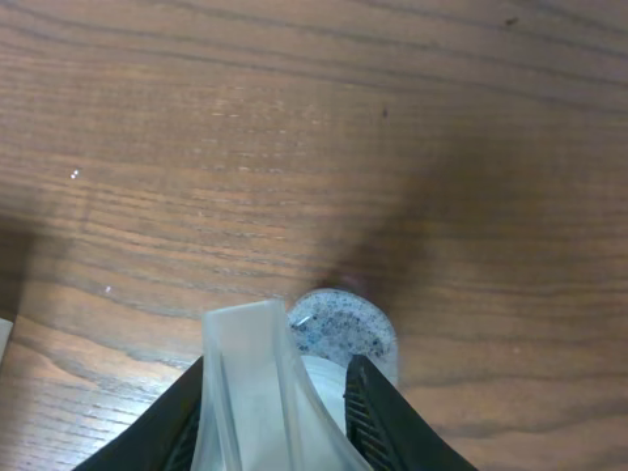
Q: Measure the spot at (309, 60) to the spot at (480, 363), straight line. Give it in inches.
A: 7.4 in
Q: Measure the spot at (373, 378) to the spot at (463, 75), straight line. Give it in inches.
A: 8.3 in
Q: Measure the spot at (25, 436) to the spot at (178, 107), straight line. Give it in inches.
A: 8.1 in
